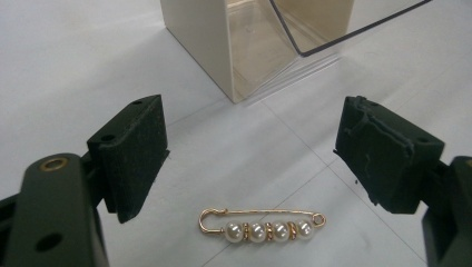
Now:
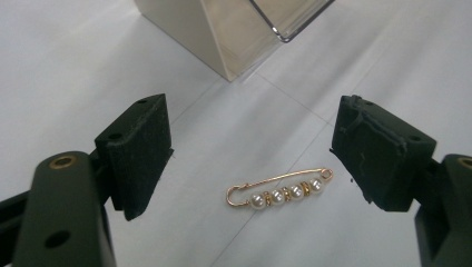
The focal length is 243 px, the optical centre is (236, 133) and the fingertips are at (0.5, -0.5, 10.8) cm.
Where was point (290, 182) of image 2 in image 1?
[275, 219]
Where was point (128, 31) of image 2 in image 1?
[148, 38]
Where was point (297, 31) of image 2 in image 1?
[315, 49]
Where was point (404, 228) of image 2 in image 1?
out of view
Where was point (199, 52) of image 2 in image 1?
[211, 69]
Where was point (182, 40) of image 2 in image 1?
[197, 55]
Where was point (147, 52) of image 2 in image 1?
[160, 59]
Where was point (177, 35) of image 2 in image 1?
[194, 49]
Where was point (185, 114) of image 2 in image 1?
[179, 122]
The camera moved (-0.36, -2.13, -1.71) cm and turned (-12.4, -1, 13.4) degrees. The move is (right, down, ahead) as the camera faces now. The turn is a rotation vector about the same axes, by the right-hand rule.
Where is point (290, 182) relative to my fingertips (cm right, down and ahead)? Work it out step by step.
Match in image 1: (275, 219)
Lens distortion: small
With the camera's turn undone = (275, 219) rotated by (12.4, 1, -13.4) degrees = (290, 153)
Parallax in y = 153 - 182 = -29 px
Pixels from centre = 153 - 133 = 20 px
Depth = (focal length * move down - pixels from centre * move ahead) / parallax = (243 * (-2.13) - 20 * (-1.71)) / (-29) = (-517.59 - (-34.2)) / (-29) = -483.39 / (-29) = 16.7 cm
Right of the camera = (x - centre x) * depth / focal length = (290 - 236) * 16.7 / 243 = 3.7 cm
Down from the camera = (y - centre y) * depth / focal length = (182 - 133) * 16.7 / 243 = 3.4 cm
Offset = (right, down, depth) - fingertips = (3.7, 3.4, 16.7) - (0.5, -0.5, 10.8) = (3.2, 3.9, 5.9) cm
Is that point where the fingertips would close? no
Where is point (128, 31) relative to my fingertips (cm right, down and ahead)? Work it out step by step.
Match in image 1: (148, 38)
Lens distortion: small
With the camera's turn undone = (148, 38) rotated by (12.4, 1, -13.4) degrees = (116, -2)
Parallax in y = -2 - 31 = -33 px
Pixels from centre = -2 - 133 = -135 px
Depth = (focal length * move down - pixels from centre * move ahead) / parallax = (243 * (-2.13) - (-135) * (-1.71)) / (-33) = (-517.59 - 230.85) / (-33) = -748.44 / (-33) = 22.7 cm
Right of the camera: about -10.2 cm
Down from the camera: about -9.7 cm
Offset = (right, down, depth) - fingertips = (-10.2, -9.7, 22.7) - (0.5, -0.5, 10.8) = (-10.7, -9.2, 11.9) cm
Is that point where the fingertips would close? no
